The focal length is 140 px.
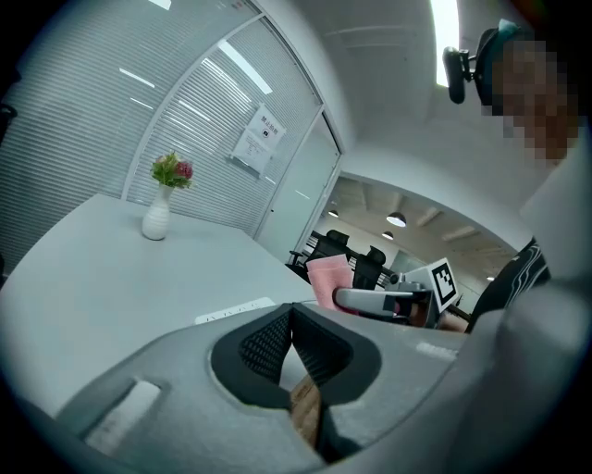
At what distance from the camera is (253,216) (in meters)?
1.322

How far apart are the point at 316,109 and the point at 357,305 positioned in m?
1.941

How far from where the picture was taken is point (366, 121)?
218.0 centimetres

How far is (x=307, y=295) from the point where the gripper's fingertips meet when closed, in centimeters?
53.0

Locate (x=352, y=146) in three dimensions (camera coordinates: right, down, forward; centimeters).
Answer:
(104.8, -161.9, 220.8)

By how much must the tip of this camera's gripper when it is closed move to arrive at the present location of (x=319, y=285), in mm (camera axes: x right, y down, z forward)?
(23, 12, 62)

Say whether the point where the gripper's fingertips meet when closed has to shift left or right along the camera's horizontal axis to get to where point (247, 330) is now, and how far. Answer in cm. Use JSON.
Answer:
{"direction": "left", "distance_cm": 3.3}

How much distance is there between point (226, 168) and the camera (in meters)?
0.926

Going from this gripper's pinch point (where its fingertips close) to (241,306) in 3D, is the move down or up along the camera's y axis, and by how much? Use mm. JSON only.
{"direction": "down", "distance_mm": 134}

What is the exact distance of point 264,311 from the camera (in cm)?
8.7

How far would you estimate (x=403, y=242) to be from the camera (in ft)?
13.973

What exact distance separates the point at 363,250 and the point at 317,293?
208.71 inches

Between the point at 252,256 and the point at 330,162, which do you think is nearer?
the point at 252,256

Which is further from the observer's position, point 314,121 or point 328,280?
point 314,121

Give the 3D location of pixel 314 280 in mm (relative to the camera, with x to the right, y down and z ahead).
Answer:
(25, 59, 174)

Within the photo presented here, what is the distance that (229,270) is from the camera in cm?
49.3

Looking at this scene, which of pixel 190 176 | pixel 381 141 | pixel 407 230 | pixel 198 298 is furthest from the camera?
pixel 407 230

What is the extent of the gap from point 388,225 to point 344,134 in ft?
12.993

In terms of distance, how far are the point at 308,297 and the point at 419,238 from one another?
5539 millimetres

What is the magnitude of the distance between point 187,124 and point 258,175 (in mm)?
686

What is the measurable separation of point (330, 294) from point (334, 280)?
0.020m

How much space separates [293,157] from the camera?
4.511 ft

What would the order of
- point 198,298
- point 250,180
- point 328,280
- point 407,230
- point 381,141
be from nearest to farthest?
point 328,280, point 198,298, point 250,180, point 381,141, point 407,230

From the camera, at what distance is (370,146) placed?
6.694ft

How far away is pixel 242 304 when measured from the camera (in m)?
0.337

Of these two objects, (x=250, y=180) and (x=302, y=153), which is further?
(x=302, y=153)

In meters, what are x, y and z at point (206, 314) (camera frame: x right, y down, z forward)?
(-0.191, 0.171, 0.245)
